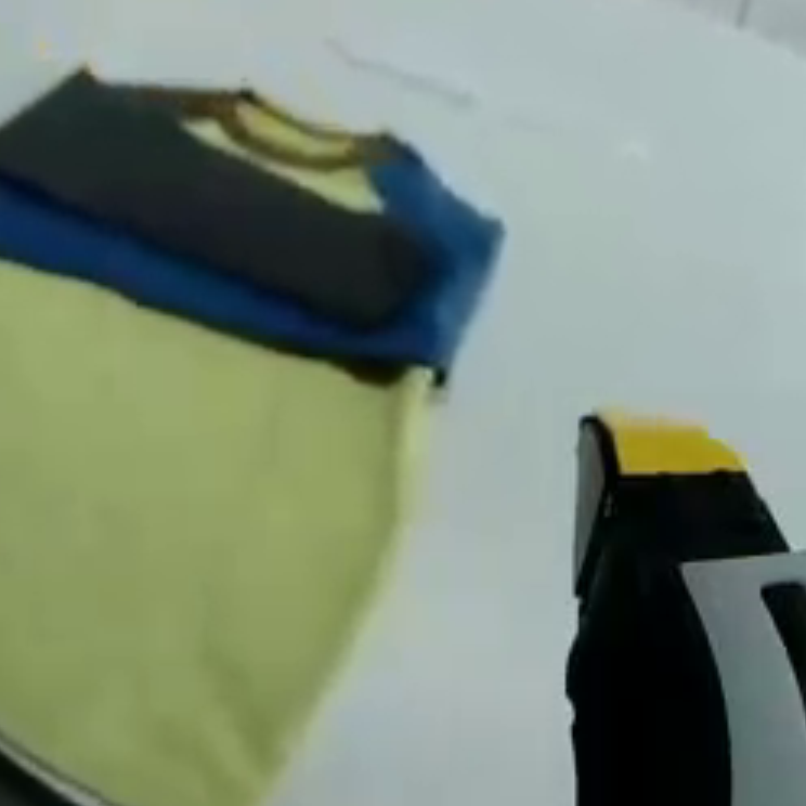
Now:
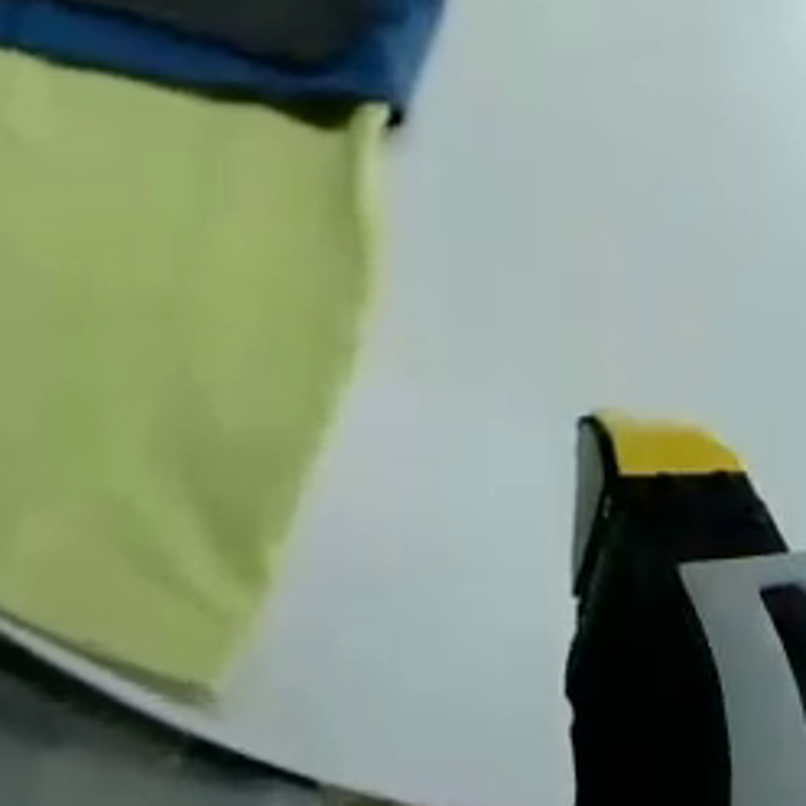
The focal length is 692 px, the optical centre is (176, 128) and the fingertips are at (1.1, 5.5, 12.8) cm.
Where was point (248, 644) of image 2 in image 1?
out of view
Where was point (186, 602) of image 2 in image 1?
[207, 773]
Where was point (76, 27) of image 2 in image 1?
[154, 267]
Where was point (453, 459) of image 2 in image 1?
[456, 674]
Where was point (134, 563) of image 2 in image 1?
[171, 743]
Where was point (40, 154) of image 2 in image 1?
[114, 392]
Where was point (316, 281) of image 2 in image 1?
[354, 528]
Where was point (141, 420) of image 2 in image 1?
[189, 633]
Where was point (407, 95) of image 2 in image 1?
[452, 355]
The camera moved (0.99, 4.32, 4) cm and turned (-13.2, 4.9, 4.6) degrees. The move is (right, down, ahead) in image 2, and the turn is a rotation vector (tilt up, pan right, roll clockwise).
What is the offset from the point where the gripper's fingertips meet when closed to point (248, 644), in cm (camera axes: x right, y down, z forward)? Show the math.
Match in image 1: out of view, so can't triangulate
Depth ≈ 15.1 cm
Right of the camera ≈ 2.0 cm
Down from the camera ≈ 14.3 cm
From the fingertips = (right, down, depth) - fingertips = (2.0, 14.3, 15.1) - (1.1, 5.5, 12.8) = (0.9, 8.8, 2.3) cm
Is that point where the fingertips would close? no
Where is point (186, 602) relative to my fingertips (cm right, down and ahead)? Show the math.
Match in image 1: (207, 773)
Lens distortion: too large to triangulate
Depth ≈ 16.0 cm
Right of the camera ≈ 0.3 cm
Down from the camera ≈ 13.3 cm
From the fingertips = (right, down, depth) - fingertips = (0.3, 13.3, 16.0) - (1.1, 5.5, 12.8) = (-0.8, 7.8, 3.2) cm
Is that point where the fingertips would close? no
